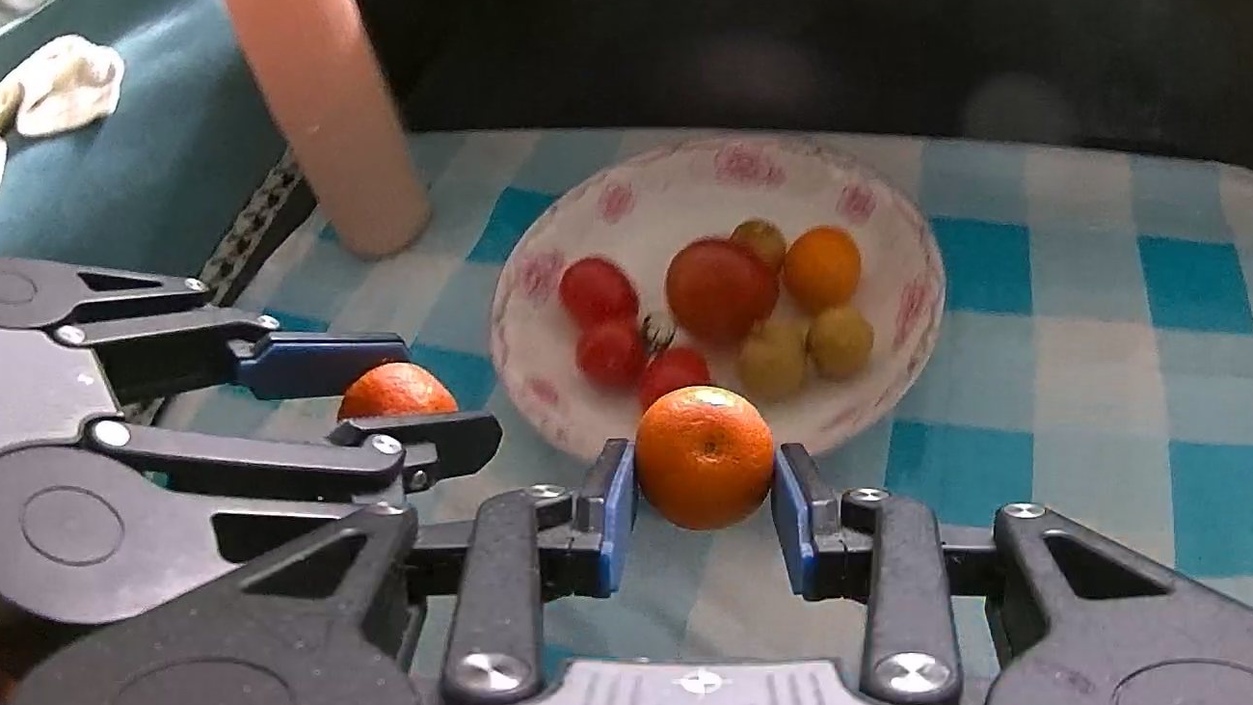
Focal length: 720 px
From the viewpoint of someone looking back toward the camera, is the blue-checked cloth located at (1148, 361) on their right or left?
left
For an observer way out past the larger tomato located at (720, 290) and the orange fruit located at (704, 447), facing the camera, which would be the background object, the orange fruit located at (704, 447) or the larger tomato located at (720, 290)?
the orange fruit
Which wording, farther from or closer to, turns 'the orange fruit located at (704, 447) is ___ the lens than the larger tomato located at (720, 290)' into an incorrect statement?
farther from
